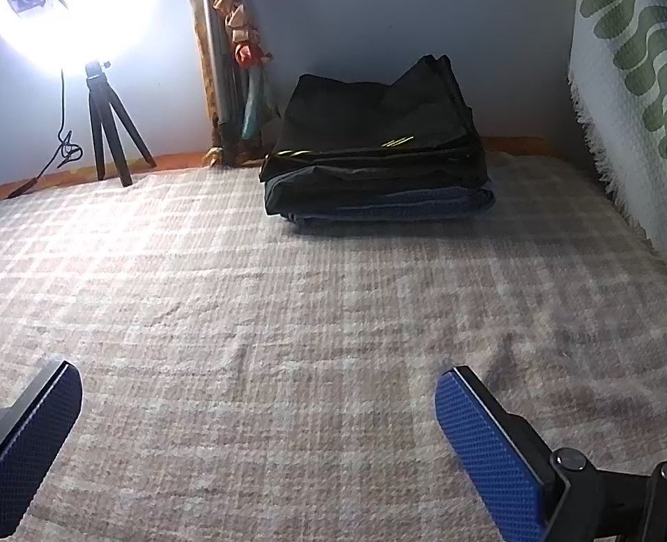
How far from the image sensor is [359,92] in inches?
23.08

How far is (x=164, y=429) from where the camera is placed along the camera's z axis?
0.254m

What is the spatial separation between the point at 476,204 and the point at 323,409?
11.08 inches

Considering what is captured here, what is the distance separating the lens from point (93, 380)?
0.909 feet

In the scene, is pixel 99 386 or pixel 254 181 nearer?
pixel 99 386

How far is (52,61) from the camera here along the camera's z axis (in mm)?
438

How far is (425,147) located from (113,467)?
1.268ft

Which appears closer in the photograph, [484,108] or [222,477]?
[222,477]

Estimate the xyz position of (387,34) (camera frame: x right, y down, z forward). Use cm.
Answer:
(9.4, -34.6, 56.8)

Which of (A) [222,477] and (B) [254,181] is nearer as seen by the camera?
(A) [222,477]

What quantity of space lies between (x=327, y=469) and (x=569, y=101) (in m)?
0.716

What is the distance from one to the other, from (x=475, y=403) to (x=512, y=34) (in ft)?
2.206

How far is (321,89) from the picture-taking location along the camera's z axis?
584 mm

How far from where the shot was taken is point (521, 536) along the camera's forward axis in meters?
0.067

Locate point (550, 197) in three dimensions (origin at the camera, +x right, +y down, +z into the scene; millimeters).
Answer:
(287, -87, 505)

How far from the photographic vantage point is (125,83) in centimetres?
55.0

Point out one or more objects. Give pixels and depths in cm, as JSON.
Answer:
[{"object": "bedspread", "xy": [252, 285], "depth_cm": 38.0}]

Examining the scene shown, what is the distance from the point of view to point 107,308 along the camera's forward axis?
13.96 inches
